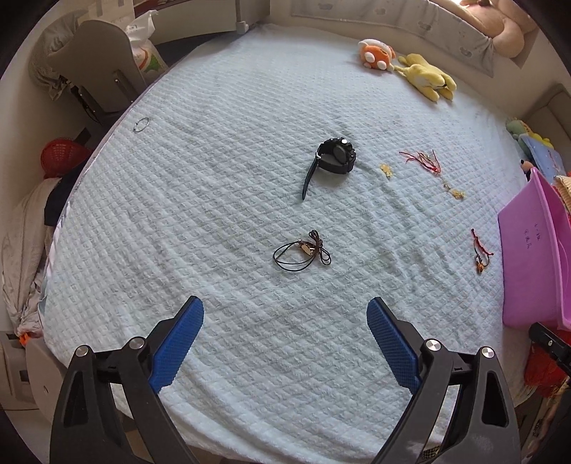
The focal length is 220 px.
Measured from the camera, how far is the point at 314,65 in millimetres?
524

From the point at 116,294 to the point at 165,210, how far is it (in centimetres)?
16.6

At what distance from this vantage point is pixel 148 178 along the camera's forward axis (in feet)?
1.149

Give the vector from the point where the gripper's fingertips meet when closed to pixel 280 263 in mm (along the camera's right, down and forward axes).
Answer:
(-7, 0, 177)

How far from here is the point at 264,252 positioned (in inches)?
12.27

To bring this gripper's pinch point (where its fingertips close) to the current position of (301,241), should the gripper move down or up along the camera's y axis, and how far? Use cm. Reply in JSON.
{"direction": "up", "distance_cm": 3.2}

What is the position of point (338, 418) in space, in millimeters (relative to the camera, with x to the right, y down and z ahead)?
(74, 253, 226)

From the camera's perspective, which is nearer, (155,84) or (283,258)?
(283,258)

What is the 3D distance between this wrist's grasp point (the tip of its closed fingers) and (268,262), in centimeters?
17.8

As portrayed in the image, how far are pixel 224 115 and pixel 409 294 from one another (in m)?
0.500

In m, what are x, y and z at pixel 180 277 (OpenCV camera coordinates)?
(-0.152, 0.056, 0.289)

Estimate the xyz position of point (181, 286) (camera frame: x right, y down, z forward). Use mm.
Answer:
(-149, 68, 284)

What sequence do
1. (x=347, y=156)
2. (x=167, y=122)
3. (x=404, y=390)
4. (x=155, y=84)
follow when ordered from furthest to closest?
(x=155, y=84) > (x=167, y=122) > (x=347, y=156) > (x=404, y=390)

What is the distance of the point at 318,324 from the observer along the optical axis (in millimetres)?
278

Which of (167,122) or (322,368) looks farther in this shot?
(167,122)

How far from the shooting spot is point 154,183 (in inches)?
13.64

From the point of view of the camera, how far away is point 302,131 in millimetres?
404

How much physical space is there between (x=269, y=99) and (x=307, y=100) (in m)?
0.089

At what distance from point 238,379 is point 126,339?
0.185m

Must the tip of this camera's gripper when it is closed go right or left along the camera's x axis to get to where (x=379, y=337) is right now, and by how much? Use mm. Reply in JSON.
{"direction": "right", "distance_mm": 47}

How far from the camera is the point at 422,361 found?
64 millimetres

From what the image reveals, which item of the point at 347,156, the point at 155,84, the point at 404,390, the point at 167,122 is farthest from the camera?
the point at 155,84

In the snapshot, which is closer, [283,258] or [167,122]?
[283,258]

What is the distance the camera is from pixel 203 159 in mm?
372

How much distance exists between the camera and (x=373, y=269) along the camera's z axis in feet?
1.016

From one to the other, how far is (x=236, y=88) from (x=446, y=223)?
0.578 metres

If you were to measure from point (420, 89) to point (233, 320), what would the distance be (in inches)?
34.31
